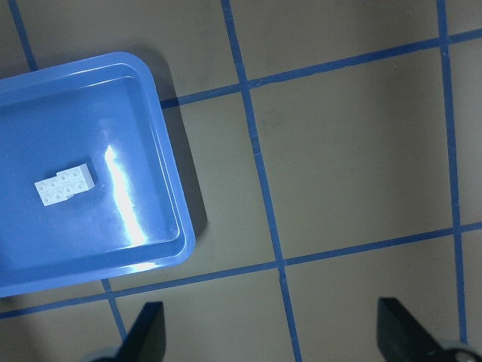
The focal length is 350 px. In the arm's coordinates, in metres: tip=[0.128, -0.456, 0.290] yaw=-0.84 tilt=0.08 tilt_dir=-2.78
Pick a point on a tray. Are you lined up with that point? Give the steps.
Tray: pixel (178, 211)
Where the gripper would land: (258, 182)
Offset right in the picture ≈ -0.100 m
Offset up in the picture ≈ -0.029 m
Picture right, in the arm's axes = (cos(yaw), sin(yaw)) = (cos(-0.84), sin(-0.84)) = (0.667, -0.745)
Picture up, in the arm's axes = (-sin(yaw), cos(yaw)) = (0.745, 0.667)
Move = offset right * picture right + offset up * picture up = -0.100 * (0.667, -0.745) + (-0.029) * (0.745, 0.667) = (-0.088, 0.055) m
New position = tip + move = (0.128, -0.456) + (-0.088, 0.055) = (0.040, -0.401) m
Distance to move = sqrt((-0.088)^2 + 0.055^2) = 0.104 m
Lined up (within 0.02 m)? 0.104 >= 0.02, so no
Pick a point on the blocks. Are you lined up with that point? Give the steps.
Blocks: pixel (66, 184)
Where the gripper would land: (258, 182)
Offset right in the picture ≈ -0.240 m
Offset up in the picture ≈ 0.007 m
Picture right, in the arm's axes = (cos(yaw), sin(yaw)) = (cos(-0.84), sin(-0.84)) = (0.667, -0.745)
Picture up, in the arm's axes = (-sin(yaw), cos(yaw)) = (0.745, 0.667)
Move = offset right * picture right + offset up * picture up = -0.240 * (0.667, -0.745) + 0.007 * (0.745, 0.667) = (-0.155, 0.183) m
New position = tip + move = (0.128, -0.456) + (-0.155, 0.183) = (-0.027, -0.273) m
Distance to move = sqrt((-0.155)^2 + 0.183^2) = 0.240 m
Lined up (within 0.02 m)? 0.240 >= 0.02, so no
